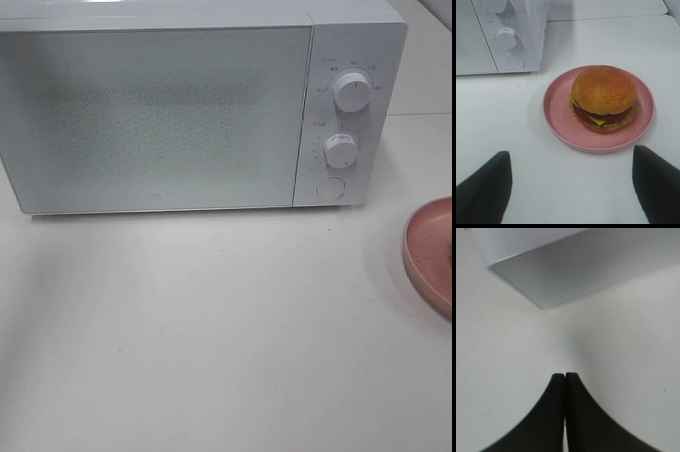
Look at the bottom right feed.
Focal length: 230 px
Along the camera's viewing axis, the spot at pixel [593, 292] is 14.5 inches out.
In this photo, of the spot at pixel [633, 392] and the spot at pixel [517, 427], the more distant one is the spot at pixel [633, 392].
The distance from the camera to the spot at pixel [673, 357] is 15.1 inches.
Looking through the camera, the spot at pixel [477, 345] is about 15.3 inches away.
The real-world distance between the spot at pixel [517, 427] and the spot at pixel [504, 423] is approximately 13.8 inches.
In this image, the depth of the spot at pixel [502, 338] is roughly 15.3 inches.
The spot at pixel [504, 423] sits 15.5 inches from the camera.
